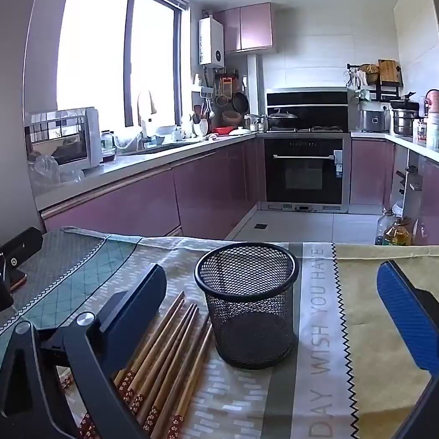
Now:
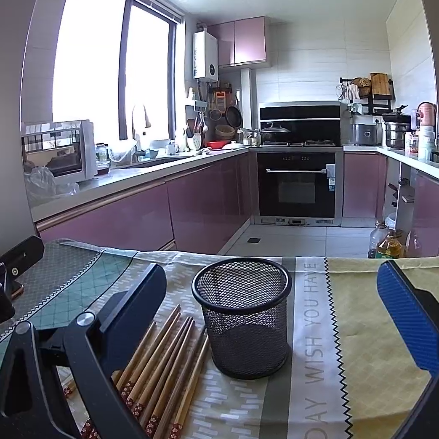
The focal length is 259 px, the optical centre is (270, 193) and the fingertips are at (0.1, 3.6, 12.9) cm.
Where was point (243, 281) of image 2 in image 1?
[249, 266]
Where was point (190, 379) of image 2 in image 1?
[193, 369]
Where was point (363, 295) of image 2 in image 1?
[370, 283]
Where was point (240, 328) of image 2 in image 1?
[244, 316]
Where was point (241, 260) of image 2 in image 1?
[247, 245]
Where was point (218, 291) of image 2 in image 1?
[222, 277]
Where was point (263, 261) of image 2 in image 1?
[269, 246]
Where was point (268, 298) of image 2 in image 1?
[274, 285]
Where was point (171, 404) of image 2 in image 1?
[172, 395]
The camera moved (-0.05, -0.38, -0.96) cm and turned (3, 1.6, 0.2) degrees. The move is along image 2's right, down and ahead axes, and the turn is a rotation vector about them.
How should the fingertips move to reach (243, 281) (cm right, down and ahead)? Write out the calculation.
Match in image 1: (249, 266)
Lens distortion: small
With the camera's turn undone = (249, 266) rotated by (-3, -1.6, -0.2) degrees = (242, 281)
Shift in x = 242 - 243 = -1 px, too small to triangulate
Estimated depth: about 25.0 cm
Right of the camera: about -2.6 cm
Down from the camera: about 8.8 cm
From the fingertips = (right, down, depth) - fingertips = (-2.6, 8.8, 25.0) - (0.1, 3.6, 12.9) = (-2.7, 5.2, 12.1) cm
Between the fingers? no
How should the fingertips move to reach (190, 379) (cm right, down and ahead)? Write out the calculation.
Match in image 1: (193, 369)
Lens distortion: too large to triangulate
Estimated depth: about 19.6 cm
Right of the camera: about -7.7 cm
Down from the camera: about 18.1 cm
From the fingertips = (right, down, depth) - fingertips = (-7.7, 18.1, 19.6) - (0.1, 3.6, 12.9) = (-7.8, 14.5, 6.7) cm
Between the fingers? no
